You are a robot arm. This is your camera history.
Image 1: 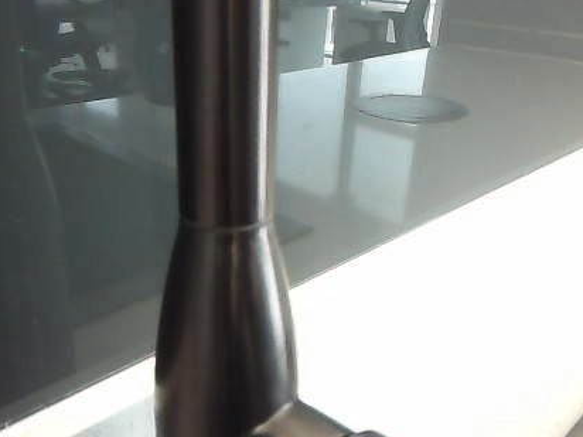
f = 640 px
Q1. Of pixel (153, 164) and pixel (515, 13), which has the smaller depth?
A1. pixel (153, 164)

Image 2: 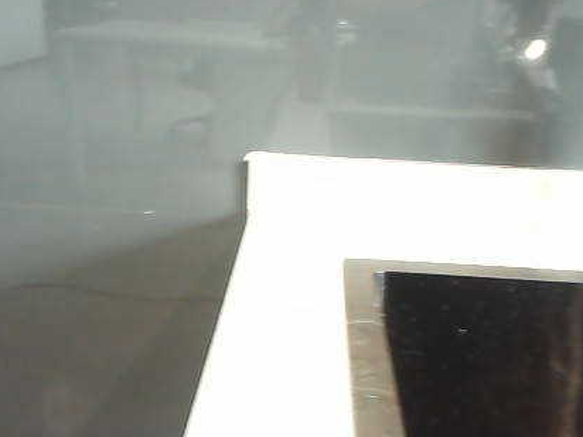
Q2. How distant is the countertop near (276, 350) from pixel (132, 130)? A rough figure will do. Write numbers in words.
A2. thirty-two centimetres

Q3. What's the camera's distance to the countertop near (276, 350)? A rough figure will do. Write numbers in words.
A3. thirty-eight centimetres

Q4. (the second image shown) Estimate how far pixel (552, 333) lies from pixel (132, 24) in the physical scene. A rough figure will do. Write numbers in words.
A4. forty-five centimetres

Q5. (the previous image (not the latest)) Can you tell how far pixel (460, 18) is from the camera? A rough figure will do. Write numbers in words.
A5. thirty-six centimetres

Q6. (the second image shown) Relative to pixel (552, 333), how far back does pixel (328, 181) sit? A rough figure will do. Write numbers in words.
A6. eleven centimetres

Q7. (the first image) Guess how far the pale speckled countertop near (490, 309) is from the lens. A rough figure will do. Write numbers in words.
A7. forty-one centimetres

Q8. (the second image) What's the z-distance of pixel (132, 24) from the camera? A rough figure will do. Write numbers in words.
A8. fifty-nine centimetres

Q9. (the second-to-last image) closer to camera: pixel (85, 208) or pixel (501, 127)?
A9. pixel (85, 208)

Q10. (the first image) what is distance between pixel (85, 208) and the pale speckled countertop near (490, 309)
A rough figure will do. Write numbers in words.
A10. twenty-eight centimetres

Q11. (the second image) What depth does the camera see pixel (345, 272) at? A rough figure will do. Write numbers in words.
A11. forty-nine centimetres

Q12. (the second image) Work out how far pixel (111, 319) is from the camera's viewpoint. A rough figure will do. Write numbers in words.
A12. sixty-nine centimetres

